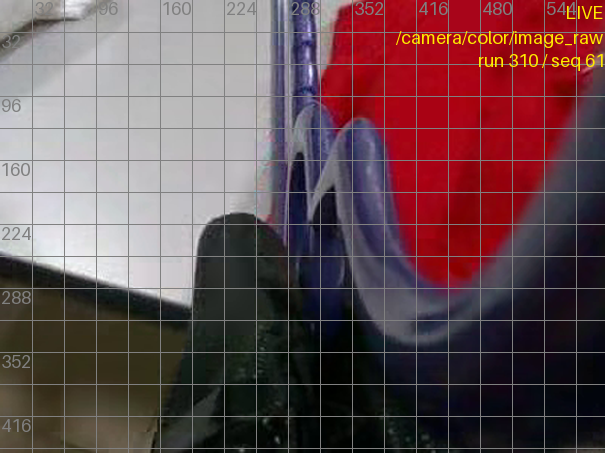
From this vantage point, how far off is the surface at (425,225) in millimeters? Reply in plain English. The surface at (425,225) sits 251 millimeters from the camera.
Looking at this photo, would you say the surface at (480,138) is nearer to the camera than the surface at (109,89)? yes
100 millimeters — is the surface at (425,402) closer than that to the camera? yes
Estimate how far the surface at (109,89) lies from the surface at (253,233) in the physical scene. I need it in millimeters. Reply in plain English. The vector from the surface at (253,233) to the surface at (109,89) has a length of 320 millimeters.
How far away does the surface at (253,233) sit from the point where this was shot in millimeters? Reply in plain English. From where the picture was taken, the surface at (253,233) is about 84 millimeters away.
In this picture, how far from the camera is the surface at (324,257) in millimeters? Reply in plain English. The camera is separated from the surface at (324,257) by 84 millimeters.
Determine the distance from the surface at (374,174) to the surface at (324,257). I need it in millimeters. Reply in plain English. The vector from the surface at (374,174) to the surface at (324,257) has a length of 14 millimeters.
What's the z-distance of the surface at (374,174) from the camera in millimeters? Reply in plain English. Seen from the camera, the surface at (374,174) lies at a depth of 78 millimeters.
